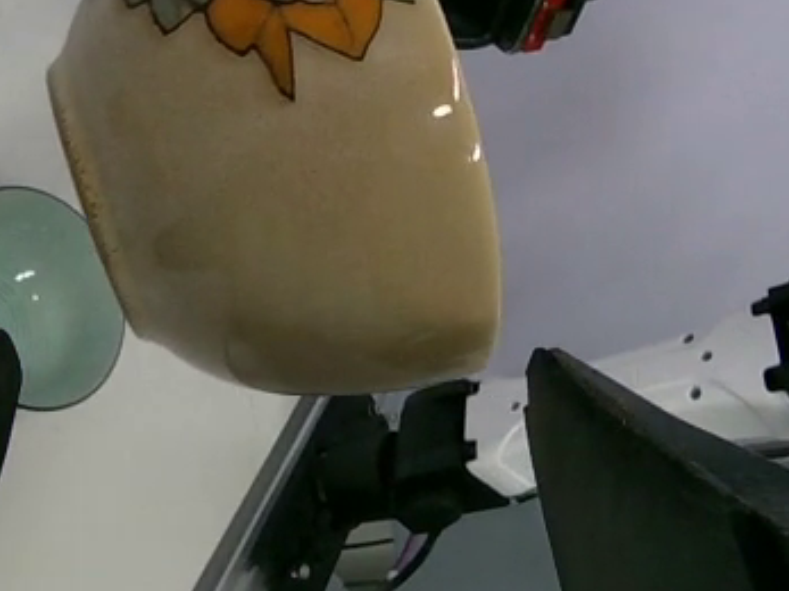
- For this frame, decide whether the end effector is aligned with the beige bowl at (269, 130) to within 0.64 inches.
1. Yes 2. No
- 2. No
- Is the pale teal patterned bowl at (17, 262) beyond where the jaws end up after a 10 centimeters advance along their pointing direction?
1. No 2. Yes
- 2. Yes
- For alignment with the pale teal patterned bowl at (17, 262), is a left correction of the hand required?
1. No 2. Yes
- 2. Yes
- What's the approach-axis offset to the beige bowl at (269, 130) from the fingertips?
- 20 millimeters
